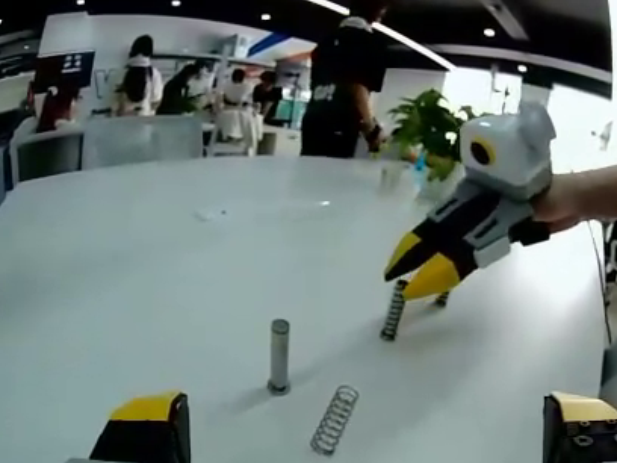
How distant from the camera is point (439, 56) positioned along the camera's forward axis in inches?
160.61

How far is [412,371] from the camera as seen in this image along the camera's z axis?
0.770 ft

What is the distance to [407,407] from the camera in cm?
19.6

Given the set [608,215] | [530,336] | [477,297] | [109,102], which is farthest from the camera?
[109,102]

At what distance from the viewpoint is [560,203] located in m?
0.222

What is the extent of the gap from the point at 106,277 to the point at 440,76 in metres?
5.229

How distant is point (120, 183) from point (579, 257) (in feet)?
3.945

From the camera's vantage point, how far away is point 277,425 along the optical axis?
0.578 feet

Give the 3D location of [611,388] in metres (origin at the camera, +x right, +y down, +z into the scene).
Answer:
(0.332, 0.169, 0.199)

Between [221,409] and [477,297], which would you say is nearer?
[221,409]

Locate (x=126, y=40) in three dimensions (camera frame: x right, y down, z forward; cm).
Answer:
(-279.0, -285.4, 355.2)

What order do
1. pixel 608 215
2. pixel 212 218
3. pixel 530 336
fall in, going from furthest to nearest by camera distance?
1. pixel 212 218
2. pixel 530 336
3. pixel 608 215

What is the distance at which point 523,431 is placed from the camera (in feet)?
0.539

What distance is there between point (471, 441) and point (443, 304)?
0.627 feet

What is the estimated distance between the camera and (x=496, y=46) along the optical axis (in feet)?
10.051

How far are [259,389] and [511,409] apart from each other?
200 millimetres

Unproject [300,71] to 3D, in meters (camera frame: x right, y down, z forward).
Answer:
(-0.162, -2.082, 3.812)

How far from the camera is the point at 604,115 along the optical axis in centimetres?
242.7

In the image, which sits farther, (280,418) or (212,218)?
(212,218)

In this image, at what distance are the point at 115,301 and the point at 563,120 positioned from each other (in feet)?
14.780

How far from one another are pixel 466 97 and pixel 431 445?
4962mm

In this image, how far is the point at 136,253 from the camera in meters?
0.377

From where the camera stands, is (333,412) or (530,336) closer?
(333,412)
